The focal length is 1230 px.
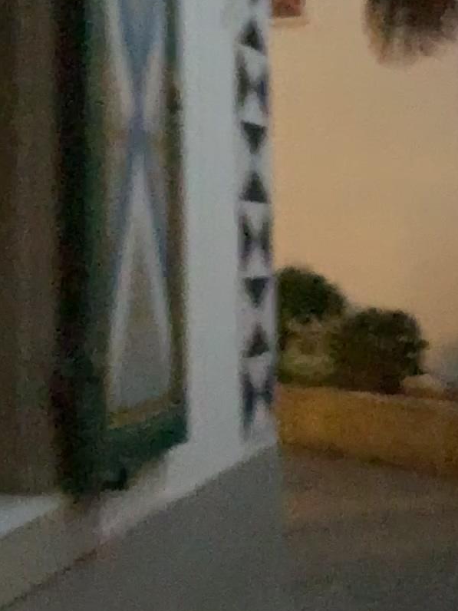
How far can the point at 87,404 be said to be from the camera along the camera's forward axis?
2727mm

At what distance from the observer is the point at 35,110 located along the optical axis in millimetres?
2579

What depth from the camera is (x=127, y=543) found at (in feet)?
9.83

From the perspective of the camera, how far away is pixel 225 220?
3871 millimetres

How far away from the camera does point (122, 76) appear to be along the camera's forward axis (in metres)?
2.85

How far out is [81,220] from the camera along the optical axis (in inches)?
106

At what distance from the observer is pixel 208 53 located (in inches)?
143

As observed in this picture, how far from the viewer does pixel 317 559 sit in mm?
5076

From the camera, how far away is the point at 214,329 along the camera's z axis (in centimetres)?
373
